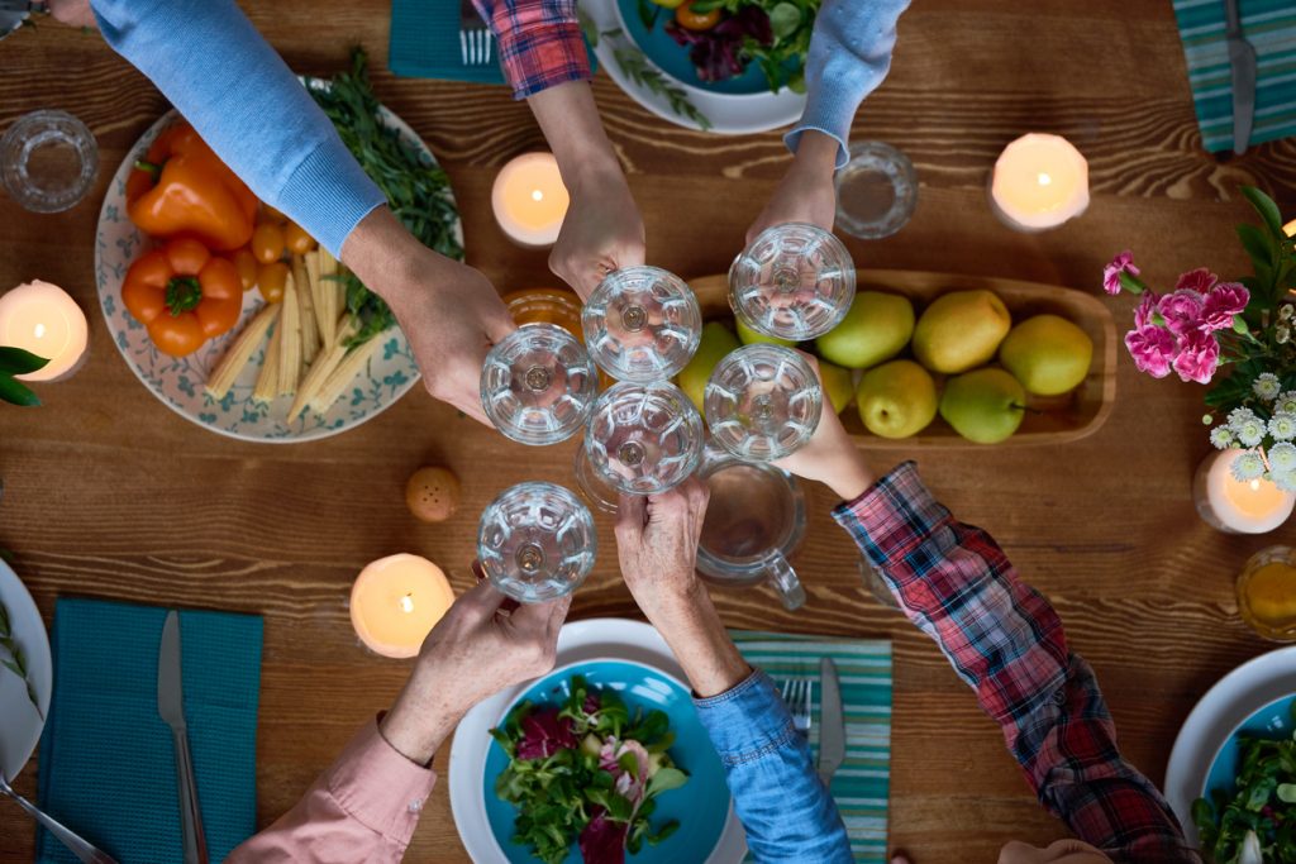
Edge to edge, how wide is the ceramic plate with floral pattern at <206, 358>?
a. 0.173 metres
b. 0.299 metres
b
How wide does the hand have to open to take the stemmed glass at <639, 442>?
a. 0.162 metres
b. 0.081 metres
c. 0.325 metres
b
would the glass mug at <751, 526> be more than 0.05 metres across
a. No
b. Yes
b
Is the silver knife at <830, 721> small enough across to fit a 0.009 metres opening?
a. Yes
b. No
b
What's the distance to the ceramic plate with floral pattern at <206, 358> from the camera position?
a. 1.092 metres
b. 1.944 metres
a
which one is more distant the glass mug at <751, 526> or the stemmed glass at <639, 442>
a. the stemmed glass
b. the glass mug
b
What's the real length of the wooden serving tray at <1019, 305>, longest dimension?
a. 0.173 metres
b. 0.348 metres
b
